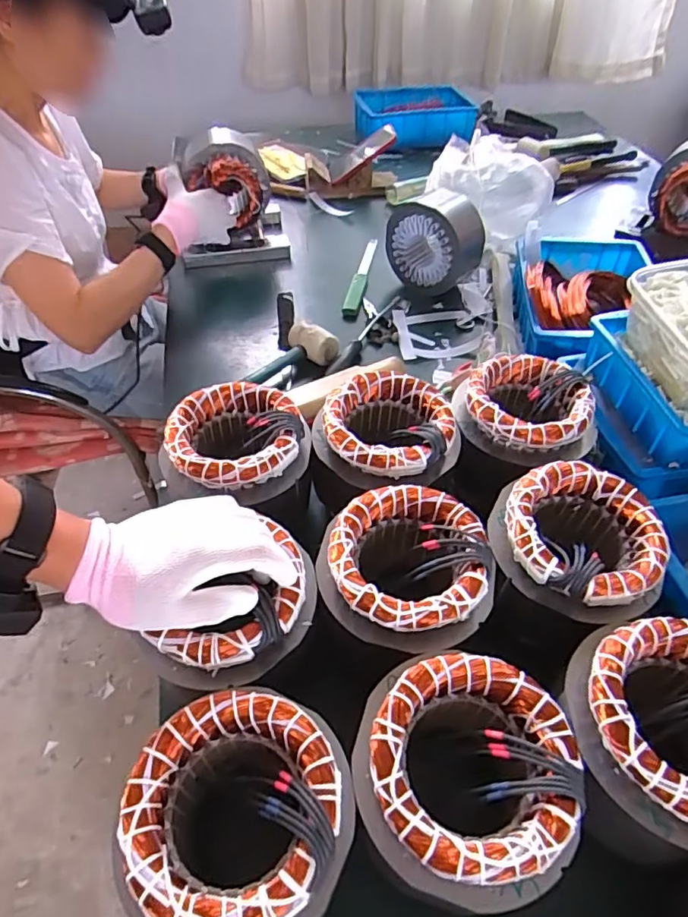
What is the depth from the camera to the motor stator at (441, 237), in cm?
92.1
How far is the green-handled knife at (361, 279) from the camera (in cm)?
97.9
